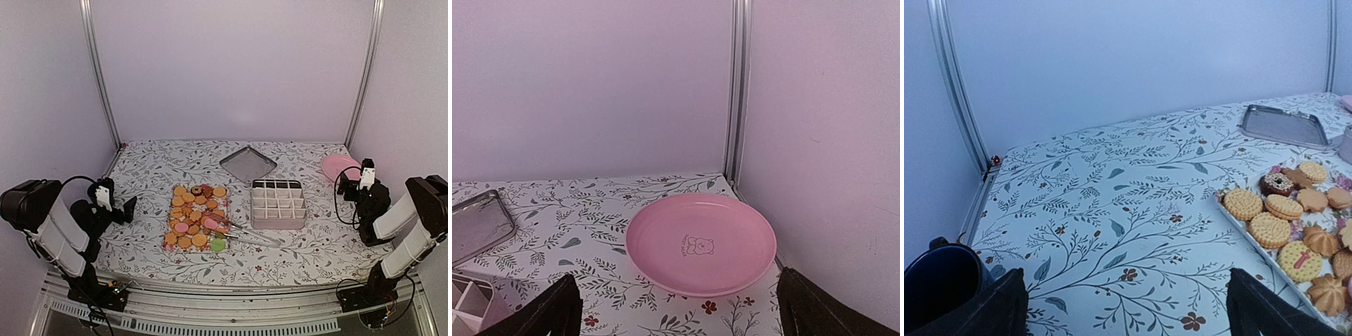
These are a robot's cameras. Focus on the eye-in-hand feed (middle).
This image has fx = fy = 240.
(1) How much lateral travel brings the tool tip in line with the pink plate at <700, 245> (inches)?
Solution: 1.2 inches to the right
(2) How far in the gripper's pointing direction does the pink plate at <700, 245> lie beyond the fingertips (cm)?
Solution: 17.4 centimeters
